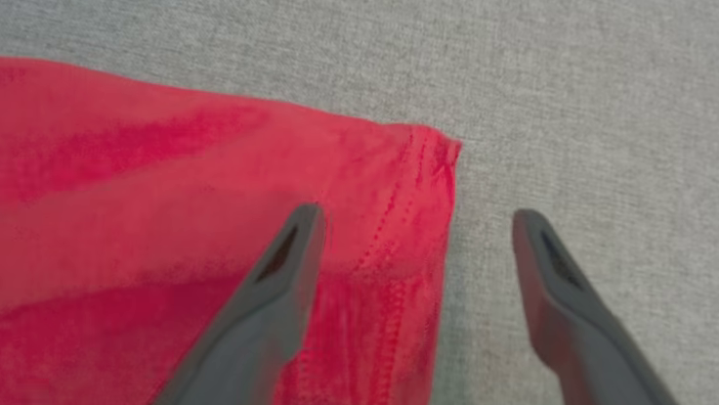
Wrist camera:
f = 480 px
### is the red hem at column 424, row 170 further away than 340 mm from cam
no

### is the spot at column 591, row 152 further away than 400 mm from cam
no

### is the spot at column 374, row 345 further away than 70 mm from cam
yes

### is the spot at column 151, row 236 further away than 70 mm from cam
yes

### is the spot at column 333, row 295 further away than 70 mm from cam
yes

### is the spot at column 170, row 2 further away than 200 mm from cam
no

